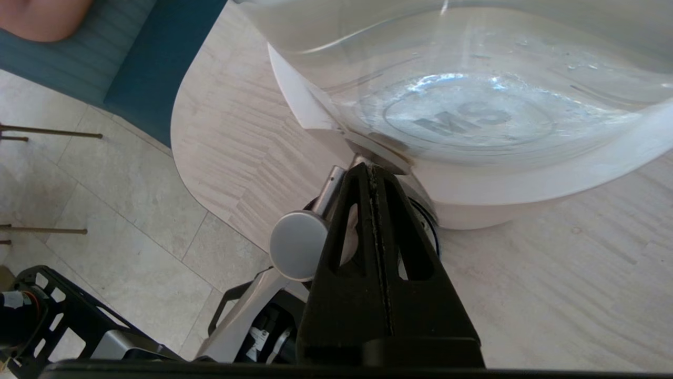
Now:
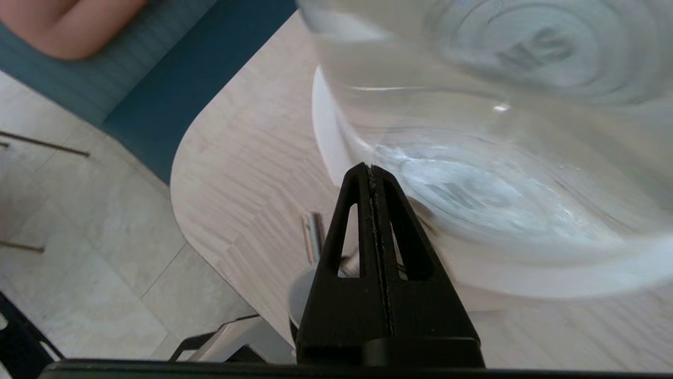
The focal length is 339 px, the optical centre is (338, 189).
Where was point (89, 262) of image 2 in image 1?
[128, 236]
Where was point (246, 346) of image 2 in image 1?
[282, 290]
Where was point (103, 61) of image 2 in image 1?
[86, 37]
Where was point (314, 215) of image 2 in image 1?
[313, 160]
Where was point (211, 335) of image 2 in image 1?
[249, 284]
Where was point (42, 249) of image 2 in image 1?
[85, 230]
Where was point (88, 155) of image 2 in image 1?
[101, 135]
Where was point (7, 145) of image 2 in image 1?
[27, 139]
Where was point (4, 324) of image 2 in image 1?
[63, 297]
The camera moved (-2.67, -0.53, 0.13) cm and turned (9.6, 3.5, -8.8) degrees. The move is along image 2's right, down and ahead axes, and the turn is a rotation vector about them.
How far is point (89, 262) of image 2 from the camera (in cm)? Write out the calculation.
In image 1: (128, 236)
Lens distortion: small
Without the rotation = (128, 236) rotated by (-9.6, -3.5, 8.8) degrees = (81, 261)
Parallax in x = 81 - 89 = -8 px, too small to triangulate
Depth by eye: about 136.8 cm
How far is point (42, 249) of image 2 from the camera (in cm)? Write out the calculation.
In image 1: (85, 230)
Lens distortion: small
Without the rotation = (85, 230) rotated by (-9.6, -3.5, 8.8) degrees = (36, 248)
Parallax in x = 36 - 42 = -6 px, too small to triangulate
Depth by eye: about 144.5 cm
